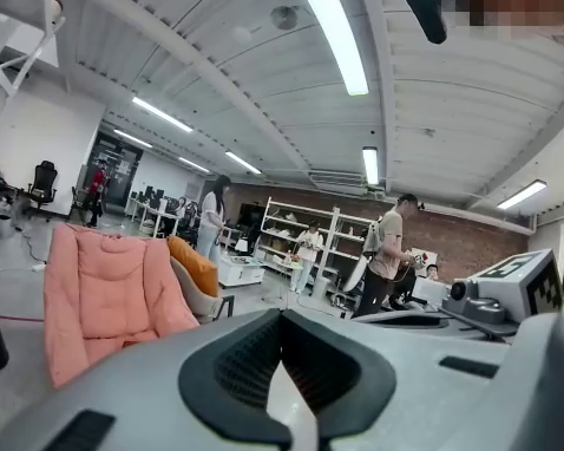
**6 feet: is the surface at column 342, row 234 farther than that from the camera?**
Yes

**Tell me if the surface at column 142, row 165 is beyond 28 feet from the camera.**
No

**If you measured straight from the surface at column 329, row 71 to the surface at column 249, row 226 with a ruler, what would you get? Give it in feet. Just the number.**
13.9

